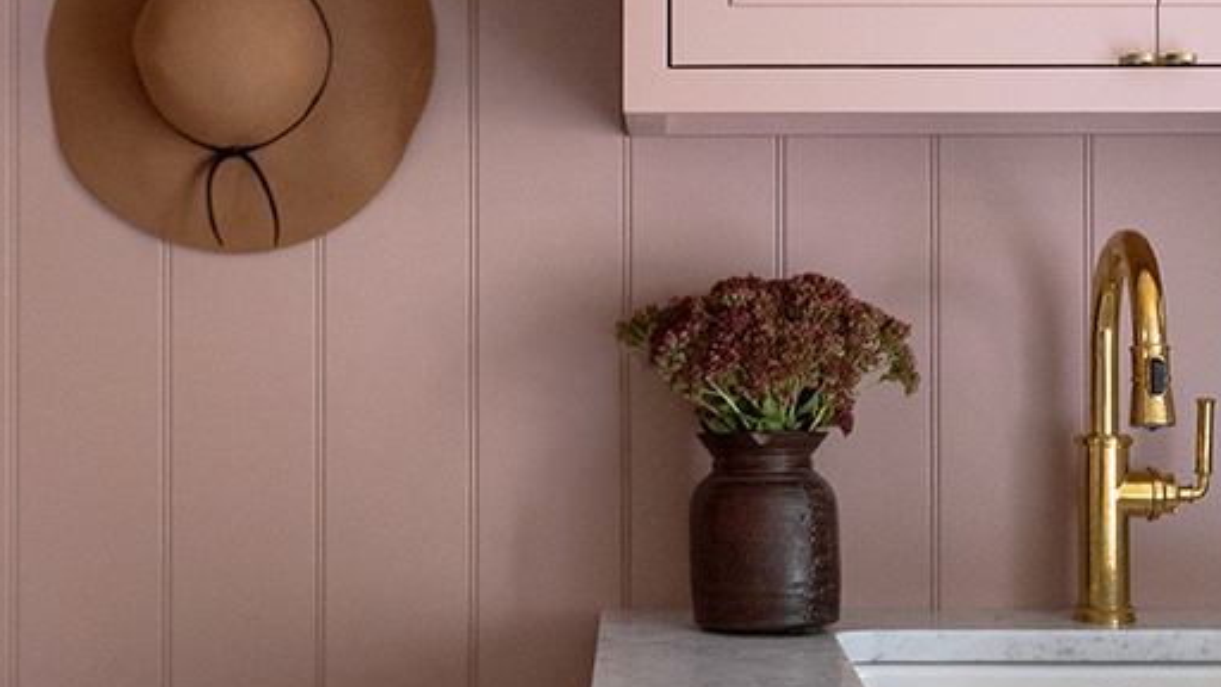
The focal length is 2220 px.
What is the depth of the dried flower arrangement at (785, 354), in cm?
196.2
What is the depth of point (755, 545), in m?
1.956
